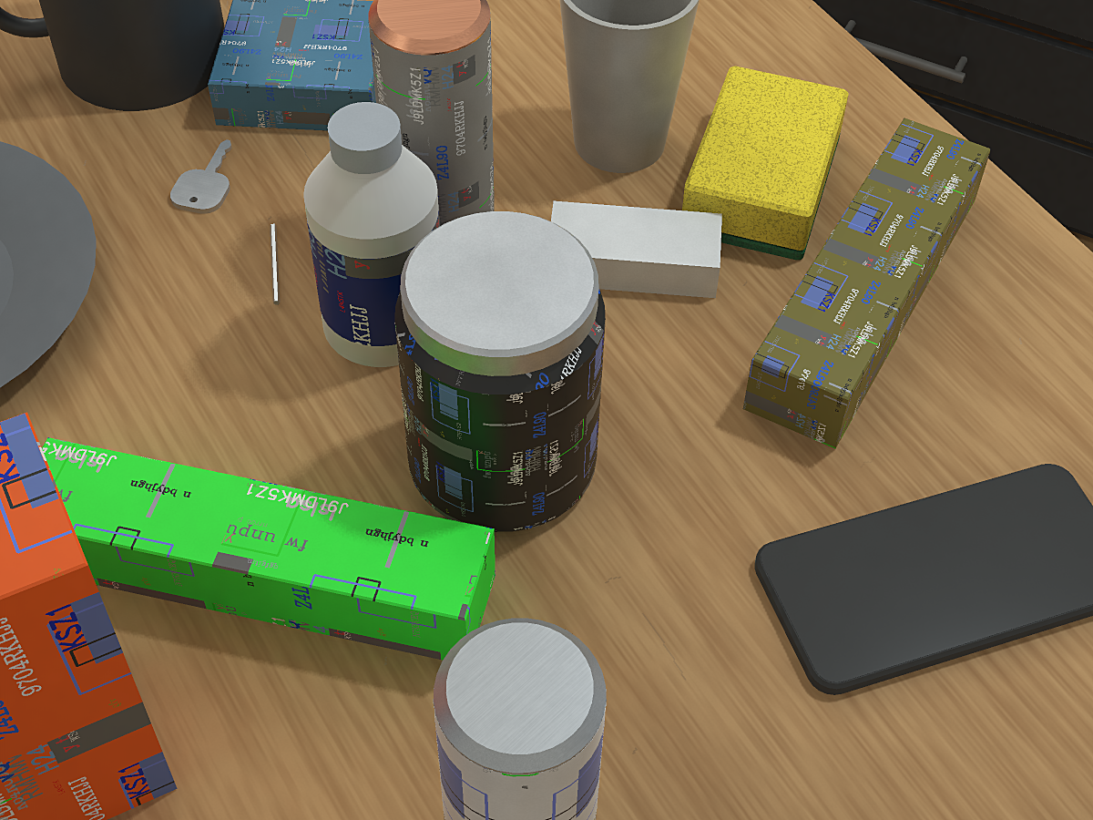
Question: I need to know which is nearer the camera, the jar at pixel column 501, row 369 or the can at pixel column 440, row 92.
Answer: jar

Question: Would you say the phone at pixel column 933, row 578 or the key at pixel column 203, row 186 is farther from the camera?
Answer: key

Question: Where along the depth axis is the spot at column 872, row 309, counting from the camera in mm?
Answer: 709

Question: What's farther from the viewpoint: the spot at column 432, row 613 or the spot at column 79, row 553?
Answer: spot at column 432, row 613

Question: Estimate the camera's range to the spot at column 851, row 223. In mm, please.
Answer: 742

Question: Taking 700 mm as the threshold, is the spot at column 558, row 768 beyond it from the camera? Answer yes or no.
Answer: No.

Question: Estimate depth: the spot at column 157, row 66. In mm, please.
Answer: 821

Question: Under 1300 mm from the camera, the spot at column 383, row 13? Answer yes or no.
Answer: Yes.

